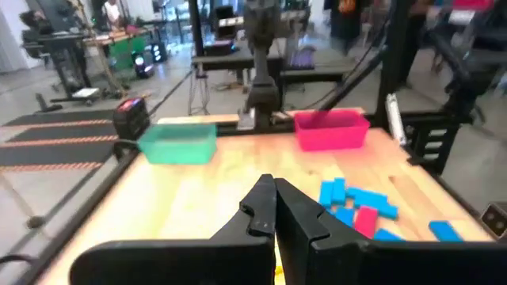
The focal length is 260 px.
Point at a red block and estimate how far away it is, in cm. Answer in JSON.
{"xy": [365, 225], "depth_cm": 43.2}
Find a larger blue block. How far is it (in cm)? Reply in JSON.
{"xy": [328, 184], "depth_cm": 54.1}
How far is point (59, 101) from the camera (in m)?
4.004
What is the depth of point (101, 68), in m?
4.519
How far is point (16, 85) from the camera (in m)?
4.893
